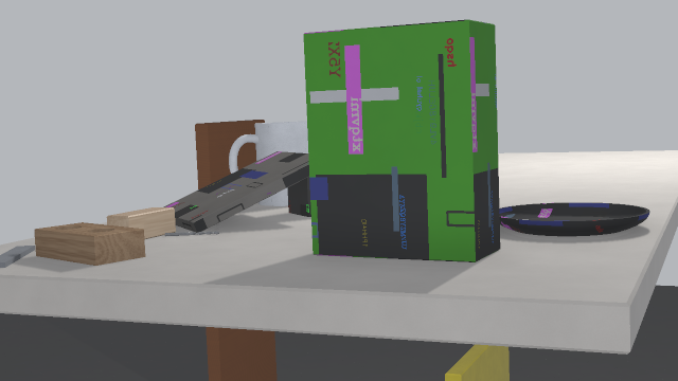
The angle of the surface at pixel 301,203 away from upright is 0 deg.
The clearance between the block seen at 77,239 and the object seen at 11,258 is 1 centimeter.
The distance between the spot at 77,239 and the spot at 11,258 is 6 centimeters.
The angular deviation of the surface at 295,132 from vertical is 0 deg.
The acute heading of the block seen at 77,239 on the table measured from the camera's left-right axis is 43 deg.
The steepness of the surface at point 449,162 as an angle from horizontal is 90 deg.
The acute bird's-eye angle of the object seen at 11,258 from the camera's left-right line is 86 deg.
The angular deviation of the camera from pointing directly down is 85 deg.
